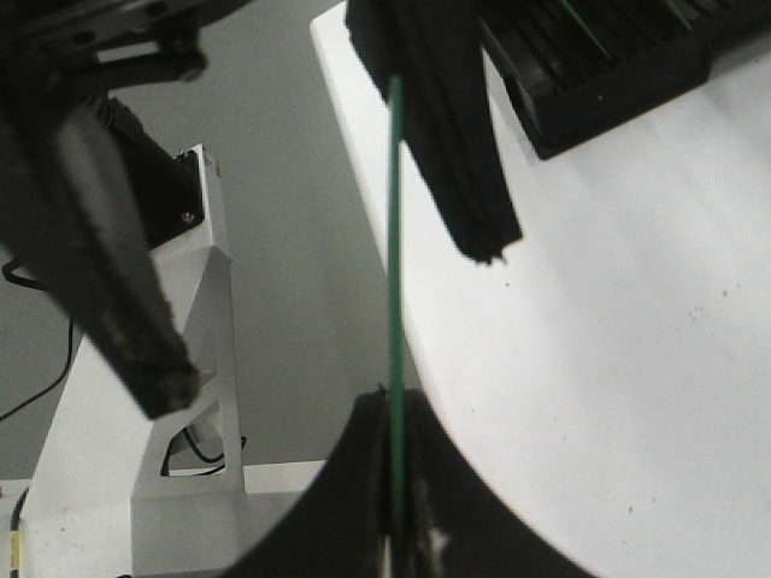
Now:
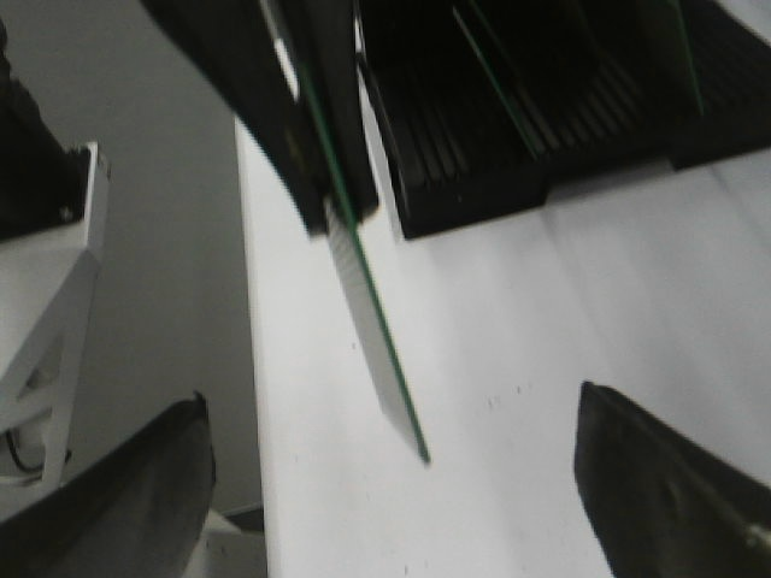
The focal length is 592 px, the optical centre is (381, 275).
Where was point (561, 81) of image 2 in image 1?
out of view
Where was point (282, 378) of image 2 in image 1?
[438, 333]
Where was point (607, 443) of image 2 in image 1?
on the gripper
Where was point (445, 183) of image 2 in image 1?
[580, 81]
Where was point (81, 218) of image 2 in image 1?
[202, 218]
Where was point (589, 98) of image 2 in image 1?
out of view
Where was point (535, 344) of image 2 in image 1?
[733, 242]
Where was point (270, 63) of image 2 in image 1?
moved
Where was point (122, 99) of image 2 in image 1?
[218, 111]
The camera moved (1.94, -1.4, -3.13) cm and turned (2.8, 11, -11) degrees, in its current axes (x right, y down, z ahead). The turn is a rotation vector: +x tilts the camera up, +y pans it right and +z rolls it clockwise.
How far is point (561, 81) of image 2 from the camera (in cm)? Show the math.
Same point in image 1: out of view, so can't triangulate
Depth by eye ≈ 41.0 cm
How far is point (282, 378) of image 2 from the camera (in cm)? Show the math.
Same point in image 1: (438, 333)
Lens distortion: small
Corrected for the turn = (438, 333) rotated by (-2.8, -11, 11) degrees = (310, 361)
Parallax in x = 310 - 282 = 28 px
Pixels from centre = 310 - 381 = -71 px
Depth = (focal length · move right - pixels from centre · move ahead) / parallax = (592 · 1.94 - (-71) · (-3.13)) / 28 = (1148.48 - 222.23) / 28 = 926.25 / 28 = 33.1 cm
